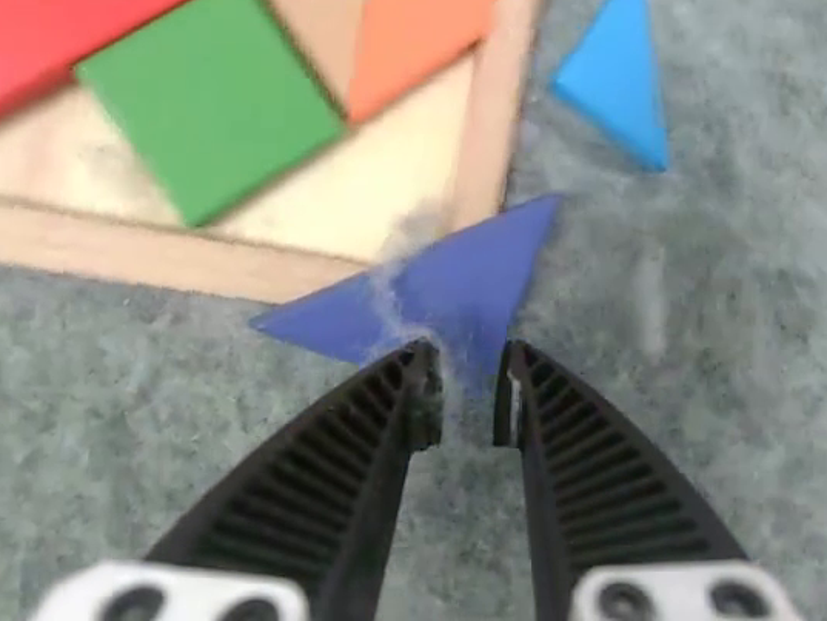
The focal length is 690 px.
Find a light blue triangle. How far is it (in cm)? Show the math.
Position in the image: (621, 76)
Endpoints: (551, 81), (656, 67)
Size in the image = √((656 − 551)² + (81 − 67)²) = 106 px
Physical size ≈ 2.5 cm
Depth = focal length × physical size / size in the image = 690 × 2.5 / 106 = 16.3 cm
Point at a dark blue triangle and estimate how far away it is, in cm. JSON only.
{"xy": [435, 290], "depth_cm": 14.3}
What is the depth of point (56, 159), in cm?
13.5
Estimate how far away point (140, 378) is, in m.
0.141
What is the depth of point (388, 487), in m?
0.103
